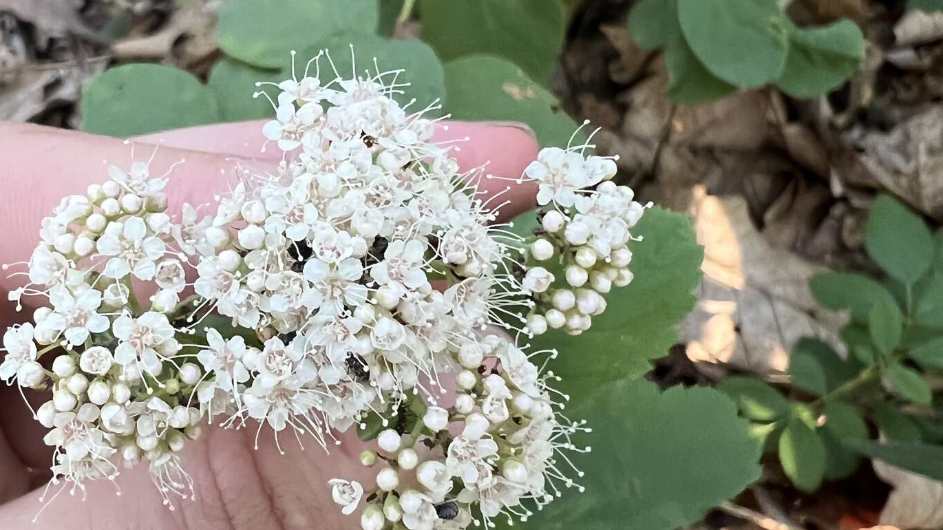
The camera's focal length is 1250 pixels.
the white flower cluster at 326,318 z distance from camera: 13 centimeters
